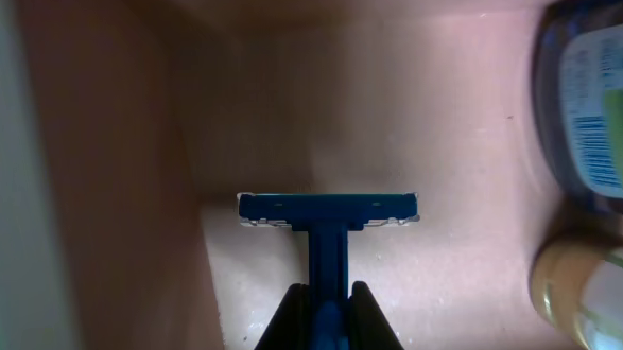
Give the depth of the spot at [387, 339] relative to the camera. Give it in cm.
Approximately 6.2 cm.
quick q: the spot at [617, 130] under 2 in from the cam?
No.
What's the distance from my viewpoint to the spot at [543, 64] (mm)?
Approximately 125 mm.
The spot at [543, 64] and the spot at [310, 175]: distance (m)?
Approximately 0.095 m.
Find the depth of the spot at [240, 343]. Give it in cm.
Approximately 13.3 cm.
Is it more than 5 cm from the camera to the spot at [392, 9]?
Yes.
